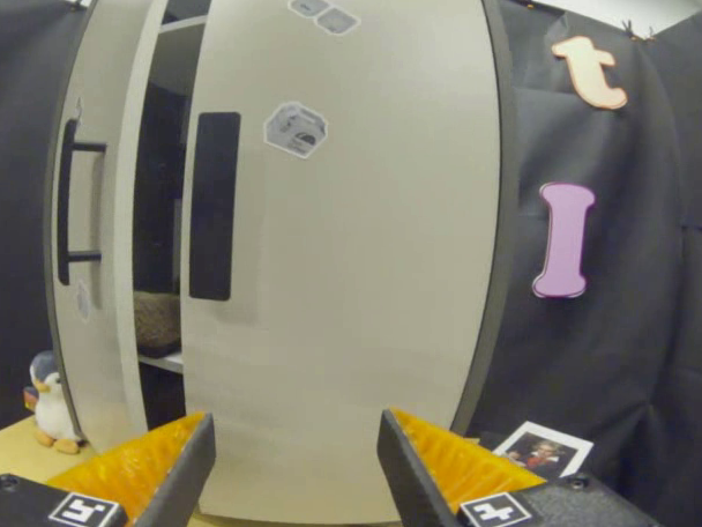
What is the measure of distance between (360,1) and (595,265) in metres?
0.921

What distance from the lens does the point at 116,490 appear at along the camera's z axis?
6.8 centimetres

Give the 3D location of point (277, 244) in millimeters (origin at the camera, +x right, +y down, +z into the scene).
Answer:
(-50, -15, 252)

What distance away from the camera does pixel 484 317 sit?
26.0 cm

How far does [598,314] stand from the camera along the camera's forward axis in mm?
855

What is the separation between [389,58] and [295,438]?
0.351 meters

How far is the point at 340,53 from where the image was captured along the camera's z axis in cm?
23.5

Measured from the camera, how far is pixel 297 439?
0.911 ft

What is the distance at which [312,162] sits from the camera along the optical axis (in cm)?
24.7

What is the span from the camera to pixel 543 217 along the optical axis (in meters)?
0.861

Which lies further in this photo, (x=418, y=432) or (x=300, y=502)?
(x=300, y=502)

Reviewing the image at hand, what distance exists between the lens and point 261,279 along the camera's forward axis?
0.253 meters

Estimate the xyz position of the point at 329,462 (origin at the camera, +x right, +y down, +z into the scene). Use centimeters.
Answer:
(-1.2, 20.0, 28.4)

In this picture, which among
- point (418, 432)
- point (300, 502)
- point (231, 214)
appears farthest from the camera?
point (300, 502)

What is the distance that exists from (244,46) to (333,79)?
0.077m

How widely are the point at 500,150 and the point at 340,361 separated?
21.0 cm

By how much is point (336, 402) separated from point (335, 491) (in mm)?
126

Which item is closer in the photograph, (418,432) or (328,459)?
(418,432)

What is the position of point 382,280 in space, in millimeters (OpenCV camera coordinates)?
(22, 13, 257)

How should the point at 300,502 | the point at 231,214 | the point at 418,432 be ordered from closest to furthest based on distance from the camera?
the point at 418,432 < the point at 231,214 < the point at 300,502

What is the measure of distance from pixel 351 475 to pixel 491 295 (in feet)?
0.718

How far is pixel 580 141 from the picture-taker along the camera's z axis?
0.797 meters

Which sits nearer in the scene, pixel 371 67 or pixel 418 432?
pixel 418 432
